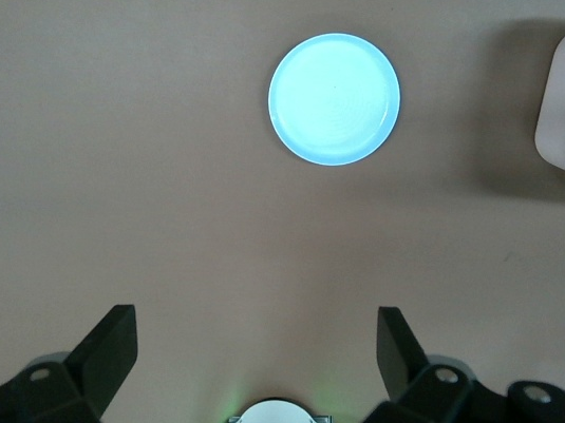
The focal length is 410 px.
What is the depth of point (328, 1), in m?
0.565
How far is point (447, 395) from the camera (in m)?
0.097
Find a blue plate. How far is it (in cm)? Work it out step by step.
Pixel: (334, 89)
Opposite edges: (268, 99), (399, 99)
Apparent size = 399 - 268 = 131 px
True size ≈ 18.6 cm
Distance from the camera = focal length × true size / apparent size = 410 × 18.6 / 131 = 58.2 cm
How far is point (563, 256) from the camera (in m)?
0.641
